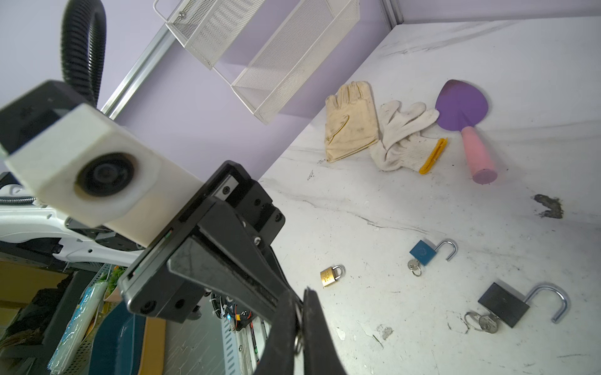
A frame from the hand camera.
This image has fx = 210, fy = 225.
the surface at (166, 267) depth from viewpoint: 0.118 m
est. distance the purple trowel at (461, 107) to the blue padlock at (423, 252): 0.249 m
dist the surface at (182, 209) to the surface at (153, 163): 0.047 m
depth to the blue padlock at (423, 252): 0.297 m
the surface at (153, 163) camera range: 0.094 m
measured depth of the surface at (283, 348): 0.063 m
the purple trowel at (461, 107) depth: 0.365 m
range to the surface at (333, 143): 0.535 m
